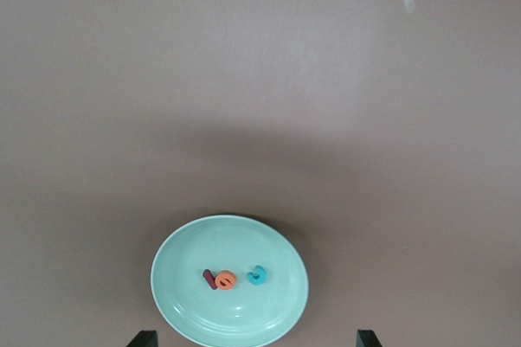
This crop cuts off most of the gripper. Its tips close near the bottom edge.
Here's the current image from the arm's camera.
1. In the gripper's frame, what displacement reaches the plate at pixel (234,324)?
left: 2.0 inches / down: 4.7 inches / forward: 11.3 inches
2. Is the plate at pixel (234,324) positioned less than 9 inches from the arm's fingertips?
no
